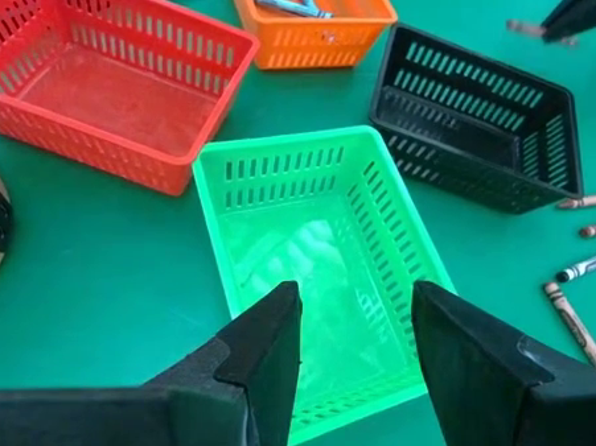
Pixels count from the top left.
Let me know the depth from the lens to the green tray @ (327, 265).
27.2 cm

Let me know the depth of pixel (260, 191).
26.8 cm

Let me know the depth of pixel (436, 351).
8.7 cm

